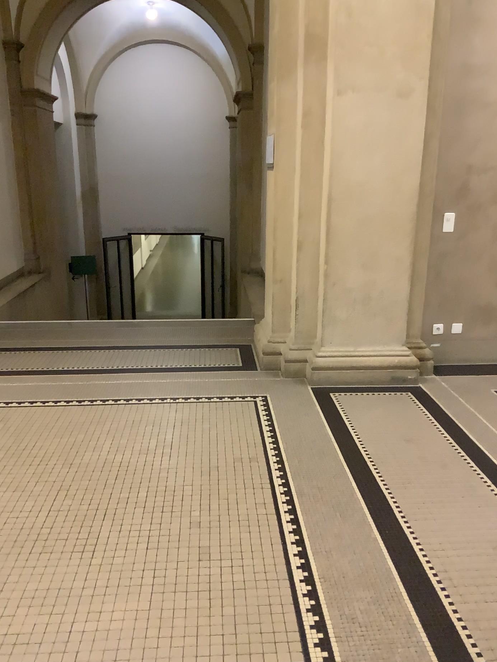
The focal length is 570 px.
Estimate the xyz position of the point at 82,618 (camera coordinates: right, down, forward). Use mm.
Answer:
(-595, 1031, 2073)

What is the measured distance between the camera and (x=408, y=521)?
104 inches

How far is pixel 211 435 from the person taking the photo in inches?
138

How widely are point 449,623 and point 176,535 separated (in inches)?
45.1

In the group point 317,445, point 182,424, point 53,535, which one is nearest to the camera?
point 53,535

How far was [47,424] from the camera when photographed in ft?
11.9

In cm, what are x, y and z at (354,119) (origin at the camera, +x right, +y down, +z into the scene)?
(72, -143, 385)

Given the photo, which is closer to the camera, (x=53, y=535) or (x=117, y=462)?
(x=53, y=535)

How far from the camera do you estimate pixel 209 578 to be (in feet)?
7.49

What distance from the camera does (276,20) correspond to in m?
4.19

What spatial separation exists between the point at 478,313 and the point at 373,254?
1.20 metres

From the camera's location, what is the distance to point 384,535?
255 centimetres

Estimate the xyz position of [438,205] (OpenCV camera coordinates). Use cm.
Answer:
(145, -96, 437)

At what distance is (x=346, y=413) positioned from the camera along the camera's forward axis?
3.80m

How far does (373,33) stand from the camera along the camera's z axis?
146 inches

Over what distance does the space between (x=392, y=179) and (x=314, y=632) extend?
302cm

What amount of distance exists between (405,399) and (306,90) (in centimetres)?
231

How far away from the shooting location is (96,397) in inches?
160

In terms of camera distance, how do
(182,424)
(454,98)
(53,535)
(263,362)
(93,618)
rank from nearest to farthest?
(93,618), (53,535), (182,424), (454,98), (263,362)

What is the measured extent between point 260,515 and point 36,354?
292cm

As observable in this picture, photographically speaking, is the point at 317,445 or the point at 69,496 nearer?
the point at 69,496

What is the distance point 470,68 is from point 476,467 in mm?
2867

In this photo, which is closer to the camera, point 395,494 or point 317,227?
point 395,494
